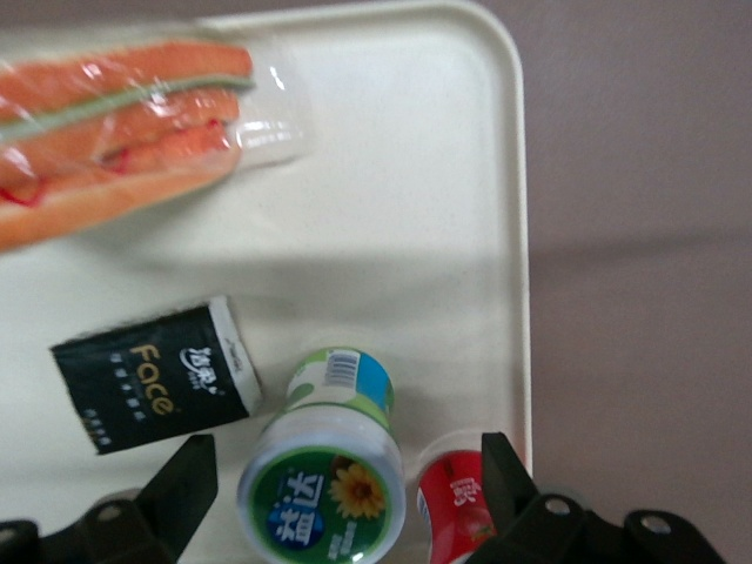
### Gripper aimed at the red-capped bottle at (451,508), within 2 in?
no

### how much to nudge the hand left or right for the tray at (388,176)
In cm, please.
1.3 cm to the right

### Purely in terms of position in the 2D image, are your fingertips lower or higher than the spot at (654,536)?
higher

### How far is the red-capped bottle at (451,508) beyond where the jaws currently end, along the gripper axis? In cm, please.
around 3.6 cm

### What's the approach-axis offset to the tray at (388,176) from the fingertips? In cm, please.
around 6.0 cm

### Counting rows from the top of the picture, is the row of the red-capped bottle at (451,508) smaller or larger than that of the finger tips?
larger

